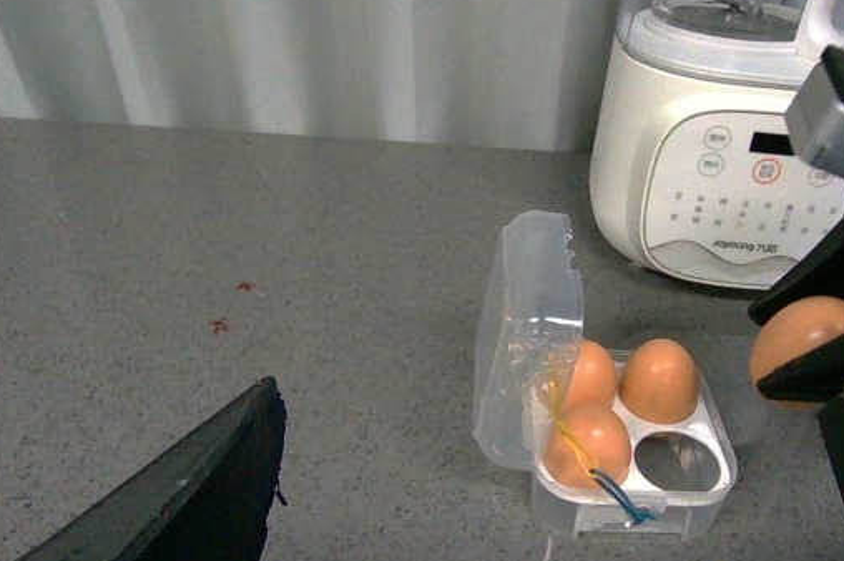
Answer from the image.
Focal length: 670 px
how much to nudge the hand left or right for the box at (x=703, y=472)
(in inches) Right 3.7 in.
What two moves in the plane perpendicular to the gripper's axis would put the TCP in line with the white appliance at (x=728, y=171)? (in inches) Right 5.8 in; down 3.8 in.
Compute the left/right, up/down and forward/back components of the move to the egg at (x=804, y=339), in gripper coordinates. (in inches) Right 4.4 in; down 3.3 in; forward 5.1 in.
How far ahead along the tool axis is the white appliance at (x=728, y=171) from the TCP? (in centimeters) About 33.3 cm.
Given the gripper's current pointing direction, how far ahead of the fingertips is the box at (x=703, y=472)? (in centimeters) About 15.0 cm.
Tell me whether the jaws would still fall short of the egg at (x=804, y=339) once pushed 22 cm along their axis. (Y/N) N.
